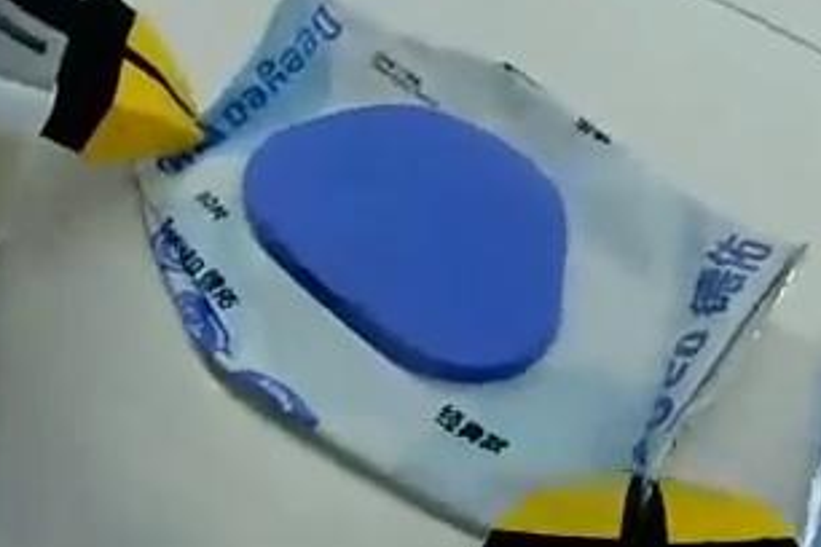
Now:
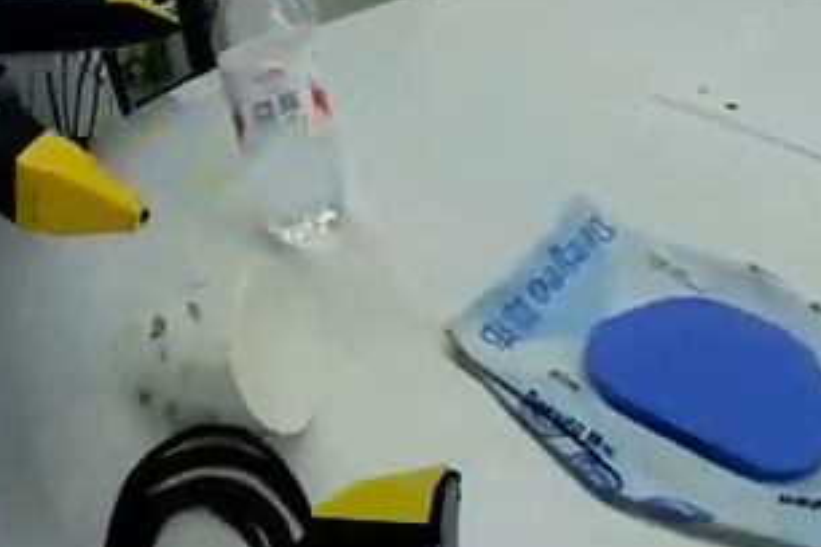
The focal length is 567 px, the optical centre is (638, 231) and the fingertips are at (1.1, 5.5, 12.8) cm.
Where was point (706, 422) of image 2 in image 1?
[360, 272]
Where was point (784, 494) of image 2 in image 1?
[451, 408]
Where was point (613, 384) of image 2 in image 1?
[264, 212]
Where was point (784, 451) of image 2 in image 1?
[472, 334]
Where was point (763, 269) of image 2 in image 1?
[521, 72]
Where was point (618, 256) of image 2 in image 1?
[339, 59]
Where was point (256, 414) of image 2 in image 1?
out of view
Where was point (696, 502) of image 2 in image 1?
[302, 393]
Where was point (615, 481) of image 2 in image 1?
[222, 339]
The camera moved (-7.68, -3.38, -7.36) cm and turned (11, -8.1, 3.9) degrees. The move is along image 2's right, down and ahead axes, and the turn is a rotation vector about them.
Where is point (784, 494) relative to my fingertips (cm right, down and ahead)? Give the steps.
Match in image 1: (451, 408)
Lens distortion: too large to triangulate
Estimated depth ~ 19.1 cm
Right of the camera ~ 5.5 cm
Down from the camera ~ 9.9 cm
From the fingertips = (right, down, depth) - fingertips = (5.5, 9.9, 19.1) - (1.1, 5.5, 12.8) = (4.4, 4.4, 6.3) cm
Between the fingers? no
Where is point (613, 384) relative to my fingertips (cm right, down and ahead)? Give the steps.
Match in image 1: (264, 212)
Lens distortion: too large to triangulate
Estimated depth ~ 22.3 cm
Right of the camera ~ -1.0 cm
Down from the camera ~ 6.2 cm
From the fingertips = (right, down, depth) - fingertips = (-1.0, 6.2, 22.3) - (1.1, 5.5, 12.8) = (-2.1, 0.7, 9.5) cm
Between the fingers? no
